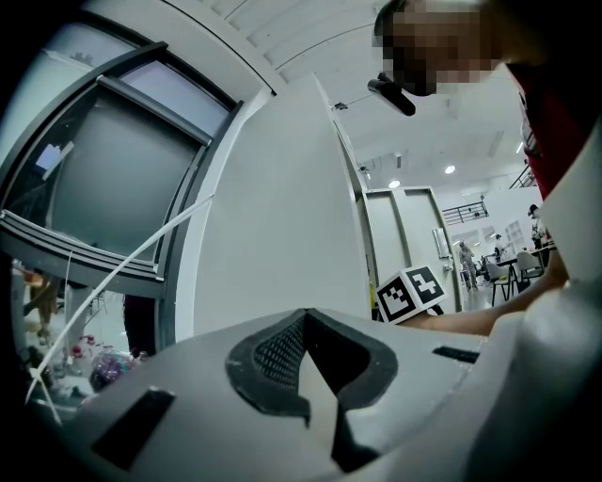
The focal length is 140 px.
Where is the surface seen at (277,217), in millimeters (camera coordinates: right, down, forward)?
(-37, -31, 206)

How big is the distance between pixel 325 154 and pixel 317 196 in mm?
72

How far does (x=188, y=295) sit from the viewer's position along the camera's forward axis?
0.380 m

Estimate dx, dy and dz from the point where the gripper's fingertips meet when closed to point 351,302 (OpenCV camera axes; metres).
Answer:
(0.037, 0.005, 0.008)

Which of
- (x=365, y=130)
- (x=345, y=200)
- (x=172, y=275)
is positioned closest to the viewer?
(x=345, y=200)

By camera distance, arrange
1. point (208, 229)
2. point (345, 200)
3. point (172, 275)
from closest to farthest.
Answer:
point (345, 200), point (208, 229), point (172, 275)

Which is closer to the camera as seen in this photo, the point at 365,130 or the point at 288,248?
the point at 288,248

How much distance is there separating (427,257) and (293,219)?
0.408m

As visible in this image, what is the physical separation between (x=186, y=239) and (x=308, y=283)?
1.983 feet

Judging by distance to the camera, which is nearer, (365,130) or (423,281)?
(423,281)

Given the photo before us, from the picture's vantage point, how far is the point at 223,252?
273 millimetres

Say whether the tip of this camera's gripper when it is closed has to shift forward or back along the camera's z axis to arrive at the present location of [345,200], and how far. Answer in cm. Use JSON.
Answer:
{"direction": "forward", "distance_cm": 4.1}

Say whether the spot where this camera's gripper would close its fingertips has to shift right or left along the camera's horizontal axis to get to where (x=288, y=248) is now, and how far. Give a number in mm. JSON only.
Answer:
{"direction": "left", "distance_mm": 25}

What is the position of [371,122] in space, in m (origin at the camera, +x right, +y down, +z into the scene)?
(0.890, -1.494, 1.418)

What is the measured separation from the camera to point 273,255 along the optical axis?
0.189 metres

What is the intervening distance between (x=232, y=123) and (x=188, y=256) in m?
0.957

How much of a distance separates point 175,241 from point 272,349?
0.669 m

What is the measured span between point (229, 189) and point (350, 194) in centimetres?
33.0

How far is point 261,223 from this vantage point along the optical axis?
0.223 m

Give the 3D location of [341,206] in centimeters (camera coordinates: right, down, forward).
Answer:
(4.4, -3.6, 15.1)

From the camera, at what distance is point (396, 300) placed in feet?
0.575

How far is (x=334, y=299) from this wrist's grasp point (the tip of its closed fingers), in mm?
29

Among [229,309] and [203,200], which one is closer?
[229,309]

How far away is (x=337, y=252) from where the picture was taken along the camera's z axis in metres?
0.140

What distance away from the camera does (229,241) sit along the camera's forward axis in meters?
0.271

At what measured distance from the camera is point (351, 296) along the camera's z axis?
12.0cm

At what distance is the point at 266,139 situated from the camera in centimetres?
32.4
